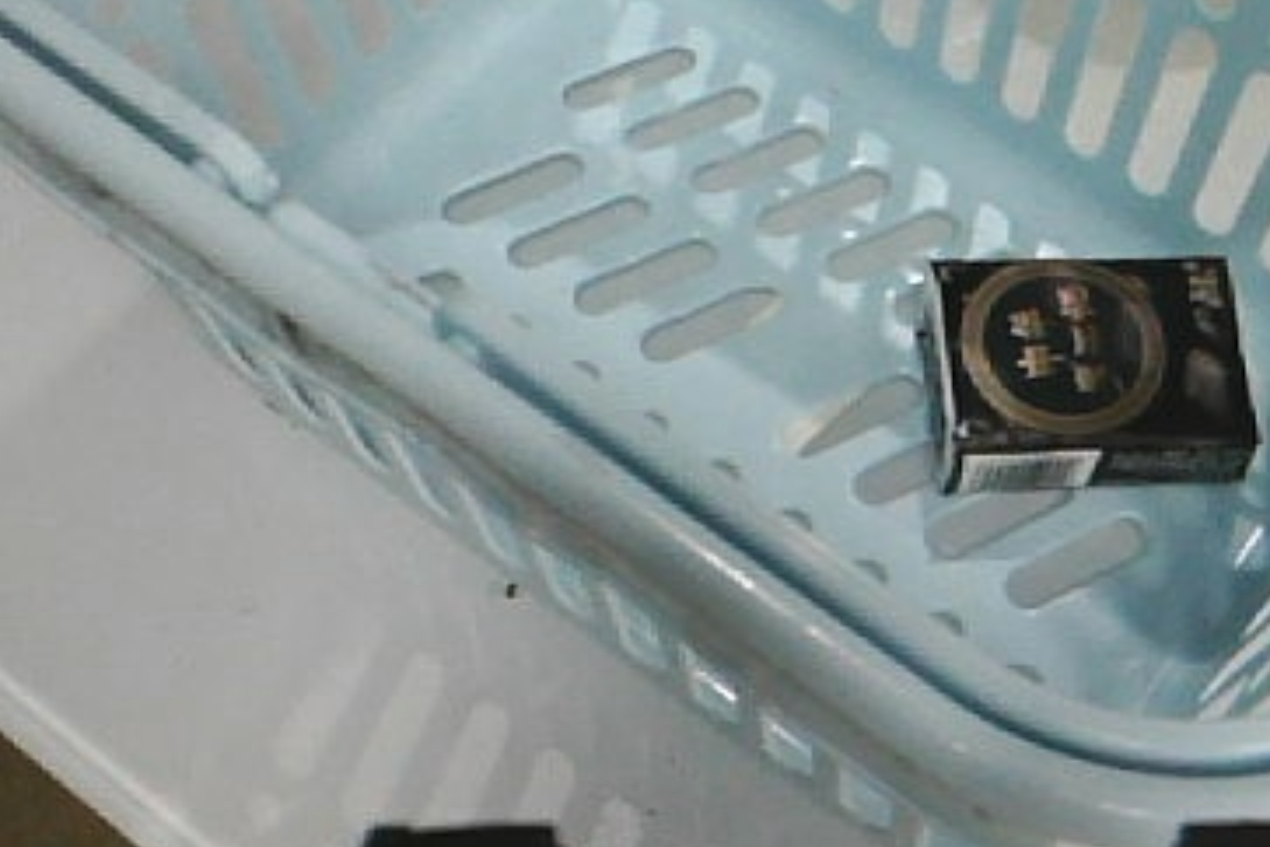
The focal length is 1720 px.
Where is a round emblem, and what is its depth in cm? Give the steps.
Position in the image: (1093, 372)
Edge pixels: (963, 350), (1163, 350)
Span in pixels = 1163 - 963 = 200 px
True span ≈ 4.7 cm
Depth = focal length × true span / span in pixels = 1720 × 4.7 / 200 = 40.4 cm
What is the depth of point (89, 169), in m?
0.24
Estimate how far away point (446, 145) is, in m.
0.45
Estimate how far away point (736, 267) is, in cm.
44.0
